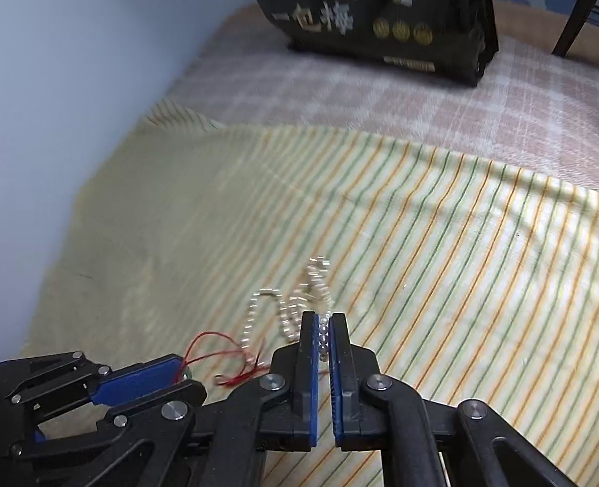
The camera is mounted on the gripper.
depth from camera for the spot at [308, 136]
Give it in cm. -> 23.6
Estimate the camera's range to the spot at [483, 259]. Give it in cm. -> 14.7
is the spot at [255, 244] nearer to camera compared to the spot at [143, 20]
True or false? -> True
